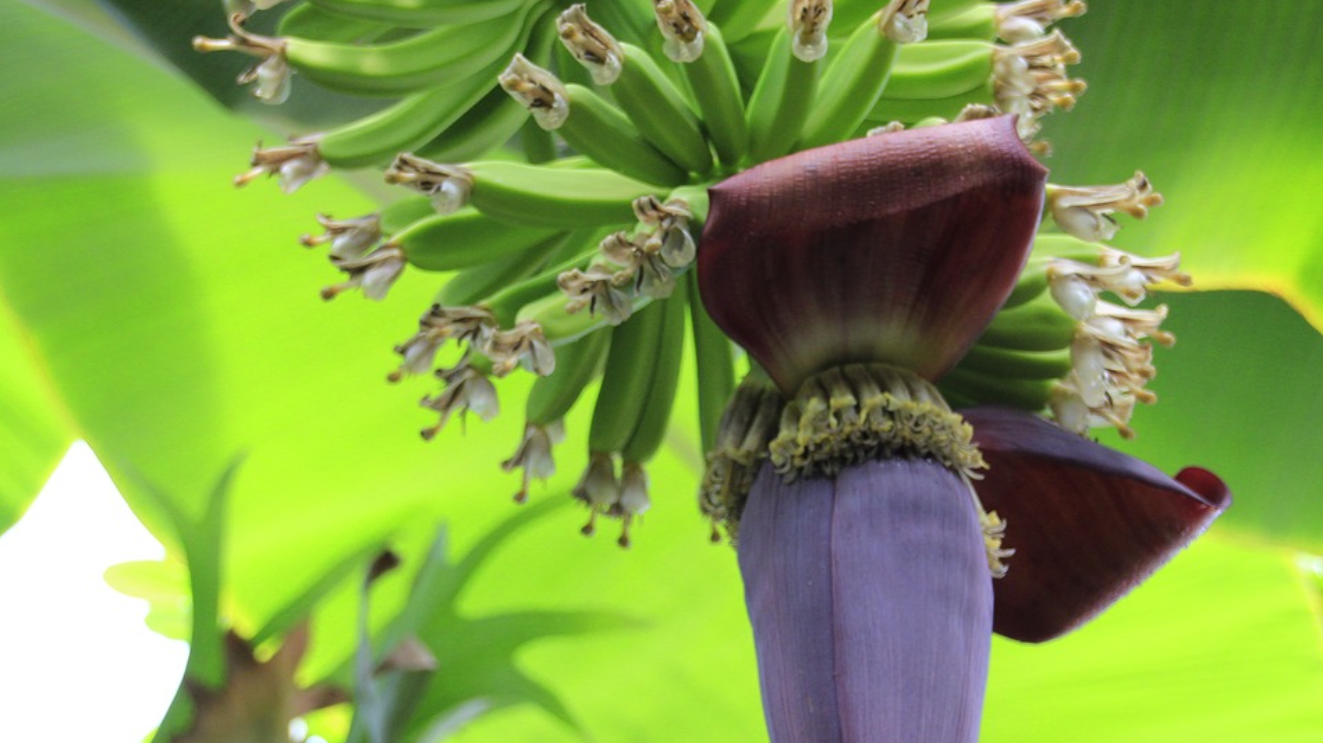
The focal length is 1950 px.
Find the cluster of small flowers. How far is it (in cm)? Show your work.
Position in the image: (1106, 322)
Opposite edges: (1106, 185), (1106, 425)
Size in pixels = 425 − 185 = 240 px
Physical size ≈ 8.0 cm
Depth = focal length × physical size ÷ size in pixels = 1950 × 8.0 ÷ 240 = 65.0 cm
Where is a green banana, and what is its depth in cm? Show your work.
Position in the image: (529, 189)
Opposite edges: (390, 177), (652, 194)
Size in pixels = √((652 − 390)² + (194 − 177)²) = 263 px
Physical size ≈ 8.8 cm
Depth = focal length × physical size ÷ size in pixels = 1950 × 8.8 ÷ 263 = 65.2 cm
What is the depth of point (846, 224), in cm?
57.2
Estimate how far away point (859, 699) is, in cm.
53.6
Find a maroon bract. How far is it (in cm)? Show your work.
Position in the image: (873, 246)
Opposite edges: (705, 304), (1045, 185)
Size in pixels = √((1045 − 705)² + (304 − 185)²) = 360 px
Physical size ≈ 10.6 cm
Depth = focal length × physical size ÷ size in pixels = 1950 × 10.6 ÷ 360 = 57.4 cm
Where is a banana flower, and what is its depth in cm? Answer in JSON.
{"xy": [900, 496], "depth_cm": 57.7}
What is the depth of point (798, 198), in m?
0.569
